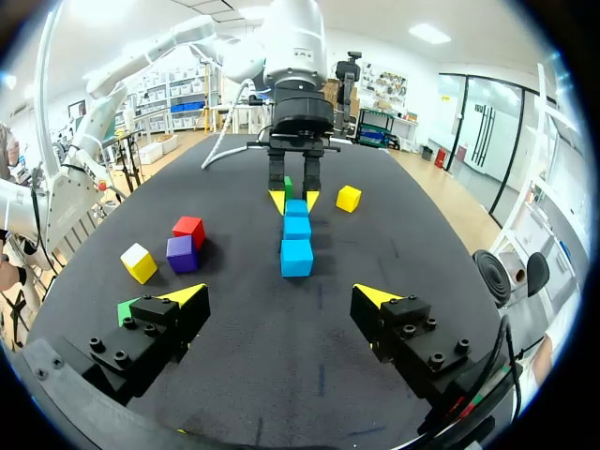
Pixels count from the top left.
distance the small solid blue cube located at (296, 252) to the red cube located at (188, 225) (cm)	13.3
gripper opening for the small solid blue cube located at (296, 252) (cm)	3.2
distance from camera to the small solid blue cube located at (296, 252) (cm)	20.2
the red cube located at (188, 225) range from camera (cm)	22.0
